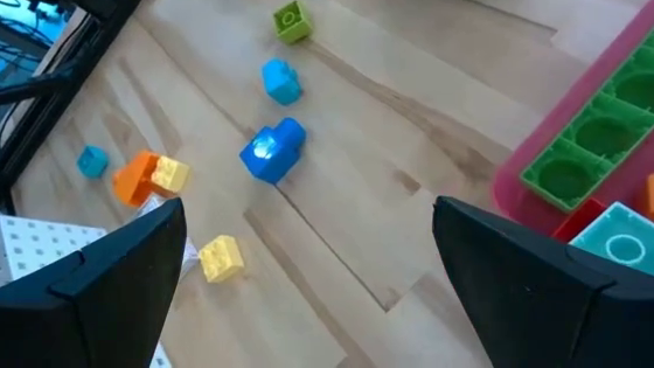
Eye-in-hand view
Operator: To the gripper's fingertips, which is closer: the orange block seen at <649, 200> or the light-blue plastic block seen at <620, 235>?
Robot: the light-blue plastic block
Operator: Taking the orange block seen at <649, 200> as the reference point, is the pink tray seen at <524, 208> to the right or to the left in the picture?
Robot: left
